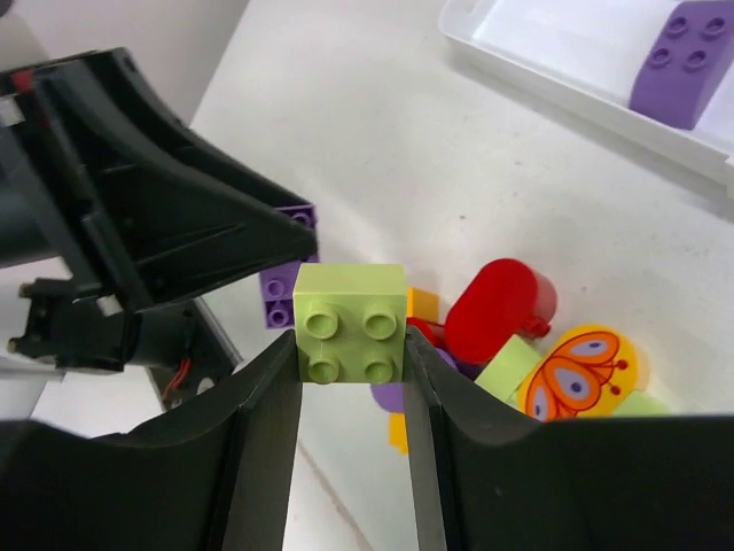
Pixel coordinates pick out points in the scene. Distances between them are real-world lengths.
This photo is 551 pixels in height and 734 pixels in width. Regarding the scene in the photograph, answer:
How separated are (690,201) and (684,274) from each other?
0.122 feet

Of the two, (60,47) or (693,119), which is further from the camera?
(60,47)

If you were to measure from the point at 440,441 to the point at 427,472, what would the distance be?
0.02m

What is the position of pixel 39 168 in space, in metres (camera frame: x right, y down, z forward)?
(-0.120, -0.040, 0.163)

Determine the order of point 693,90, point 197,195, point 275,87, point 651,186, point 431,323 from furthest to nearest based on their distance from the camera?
point 275,87
point 431,323
point 651,186
point 693,90
point 197,195

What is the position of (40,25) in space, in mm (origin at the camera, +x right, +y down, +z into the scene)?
(-385, -296, 526)

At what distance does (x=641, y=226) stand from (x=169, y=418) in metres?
0.24

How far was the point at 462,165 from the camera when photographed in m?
0.31

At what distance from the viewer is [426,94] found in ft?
1.14

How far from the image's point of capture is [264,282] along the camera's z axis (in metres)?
0.23

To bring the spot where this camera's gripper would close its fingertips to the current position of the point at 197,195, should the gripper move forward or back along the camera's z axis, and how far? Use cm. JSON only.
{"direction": "forward", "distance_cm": 4.0}

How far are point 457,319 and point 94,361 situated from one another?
315 millimetres

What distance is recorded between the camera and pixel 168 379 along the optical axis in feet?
1.62

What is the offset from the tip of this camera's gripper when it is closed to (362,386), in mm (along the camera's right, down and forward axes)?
(1, 59, 180)

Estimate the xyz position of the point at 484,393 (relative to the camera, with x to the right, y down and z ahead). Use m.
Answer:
(0.023, 0.023, 0.091)

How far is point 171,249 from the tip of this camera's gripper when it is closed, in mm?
97

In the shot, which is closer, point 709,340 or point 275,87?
point 709,340

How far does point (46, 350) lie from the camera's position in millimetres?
362

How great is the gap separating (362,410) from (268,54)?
1.357 ft

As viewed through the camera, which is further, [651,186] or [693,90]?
[651,186]

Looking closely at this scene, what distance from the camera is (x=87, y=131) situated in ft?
0.54

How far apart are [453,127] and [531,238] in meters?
0.11

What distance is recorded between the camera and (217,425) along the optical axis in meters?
0.07

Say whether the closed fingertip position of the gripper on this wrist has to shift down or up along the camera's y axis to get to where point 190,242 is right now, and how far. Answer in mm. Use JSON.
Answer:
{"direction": "up", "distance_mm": 35}

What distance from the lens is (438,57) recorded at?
34.8 centimetres

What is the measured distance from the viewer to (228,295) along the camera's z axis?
18.37 inches

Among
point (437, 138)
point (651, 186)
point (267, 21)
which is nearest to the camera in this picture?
point (651, 186)
